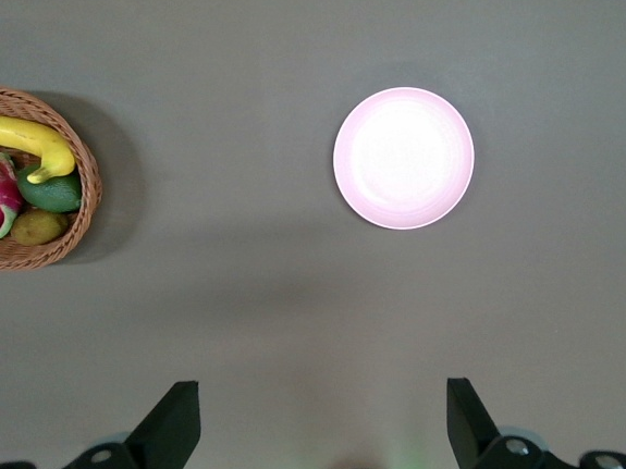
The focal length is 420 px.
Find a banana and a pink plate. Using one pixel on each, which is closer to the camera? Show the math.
Banana: pixel (38, 148), depth ≈ 53.0 cm
Pink plate: pixel (403, 159), depth ≈ 60.7 cm
Compare the depths: 53.0 < 60.7
Closer to the camera: banana
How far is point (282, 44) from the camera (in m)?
0.584
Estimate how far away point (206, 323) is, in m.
0.663
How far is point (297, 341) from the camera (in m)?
0.669
